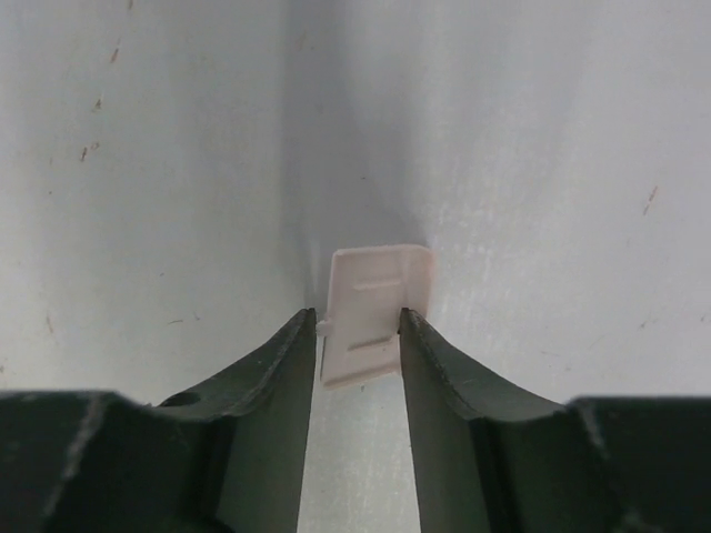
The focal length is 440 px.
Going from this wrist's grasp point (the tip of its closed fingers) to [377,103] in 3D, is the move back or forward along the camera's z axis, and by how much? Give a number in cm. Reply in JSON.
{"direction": "back", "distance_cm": 2.0}

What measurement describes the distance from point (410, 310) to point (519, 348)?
0.159ft

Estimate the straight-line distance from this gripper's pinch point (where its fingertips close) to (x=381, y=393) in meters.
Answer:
0.036

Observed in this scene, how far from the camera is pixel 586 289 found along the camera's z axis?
0.151 m

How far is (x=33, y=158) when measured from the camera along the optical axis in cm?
13.3

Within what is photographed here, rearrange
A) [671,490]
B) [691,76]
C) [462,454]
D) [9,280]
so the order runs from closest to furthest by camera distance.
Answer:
1. [671,490]
2. [462,454]
3. [691,76]
4. [9,280]

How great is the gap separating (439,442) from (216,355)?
4.14 inches

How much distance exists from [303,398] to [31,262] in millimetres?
105

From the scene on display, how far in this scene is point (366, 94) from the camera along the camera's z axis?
0.129m

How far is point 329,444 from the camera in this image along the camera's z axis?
0.175 m

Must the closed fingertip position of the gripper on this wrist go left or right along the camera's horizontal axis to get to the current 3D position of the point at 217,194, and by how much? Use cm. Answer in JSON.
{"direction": "left", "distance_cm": 4.4}

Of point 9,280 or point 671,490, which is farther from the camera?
point 9,280

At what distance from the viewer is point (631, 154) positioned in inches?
5.30

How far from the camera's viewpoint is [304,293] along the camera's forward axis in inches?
5.92

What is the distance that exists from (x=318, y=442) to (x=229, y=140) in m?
0.120

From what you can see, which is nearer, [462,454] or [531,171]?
[462,454]

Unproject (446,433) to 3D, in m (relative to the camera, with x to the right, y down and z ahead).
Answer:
(0.014, 0.027, 0.072)

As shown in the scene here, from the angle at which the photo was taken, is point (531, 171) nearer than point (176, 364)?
Yes

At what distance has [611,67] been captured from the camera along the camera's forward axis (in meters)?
0.126

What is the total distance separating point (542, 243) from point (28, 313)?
18.0 cm

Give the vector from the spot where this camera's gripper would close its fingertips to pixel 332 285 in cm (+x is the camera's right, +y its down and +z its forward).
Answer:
(-0.8, -1.1, -0.5)

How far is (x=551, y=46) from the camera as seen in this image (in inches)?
4.89

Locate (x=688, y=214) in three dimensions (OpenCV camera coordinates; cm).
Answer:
(10.8, -1.8, 14.1)

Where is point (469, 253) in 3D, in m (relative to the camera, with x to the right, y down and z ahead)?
(0.036, -0.005, 0.146)

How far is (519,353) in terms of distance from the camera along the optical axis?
160mm

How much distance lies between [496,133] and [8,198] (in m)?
0.155

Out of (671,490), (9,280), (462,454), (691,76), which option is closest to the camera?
(671,490)
